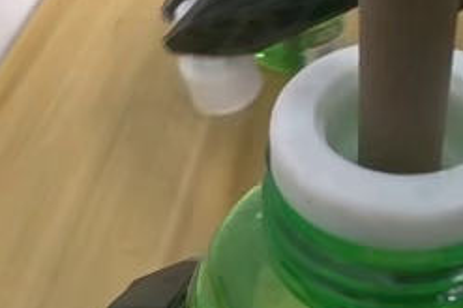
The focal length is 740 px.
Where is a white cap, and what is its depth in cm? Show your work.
Position in the image: (224, 85)
Edges: (186, 86), (261, 86)
Apparent size = 261 - 186 = 75 px
True size ≈ 2.8 cm
Depth = focal length · true size / apparent size = 740 · 2.8 / 75 = 27.6 cm
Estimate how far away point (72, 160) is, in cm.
26.9
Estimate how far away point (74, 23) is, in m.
0.328
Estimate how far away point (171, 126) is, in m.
0.282
